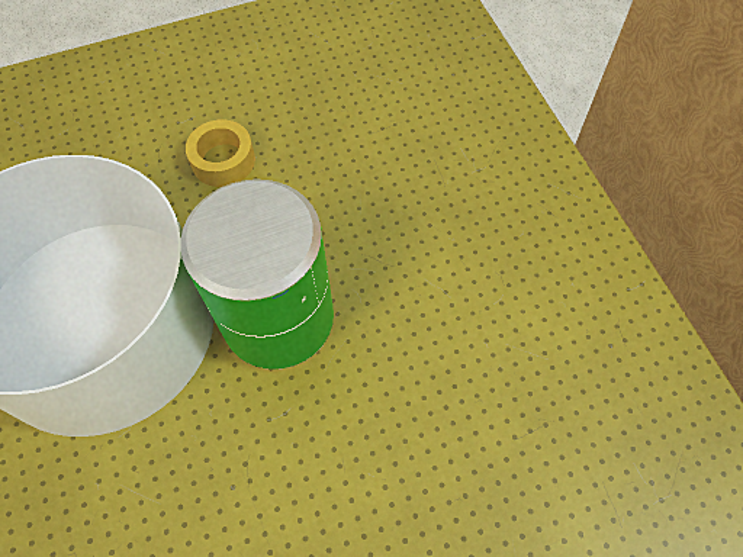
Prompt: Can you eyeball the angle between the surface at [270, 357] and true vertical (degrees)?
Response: 0°.

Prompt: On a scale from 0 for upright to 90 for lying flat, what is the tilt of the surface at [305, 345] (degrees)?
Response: 0°.

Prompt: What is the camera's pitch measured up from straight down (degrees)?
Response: 28°.

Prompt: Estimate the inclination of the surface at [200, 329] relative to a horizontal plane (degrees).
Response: 90°.

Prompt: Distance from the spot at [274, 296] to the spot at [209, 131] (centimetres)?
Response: 21.2 centimeters.

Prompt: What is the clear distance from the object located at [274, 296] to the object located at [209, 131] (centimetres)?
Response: 8.0 centimeters.

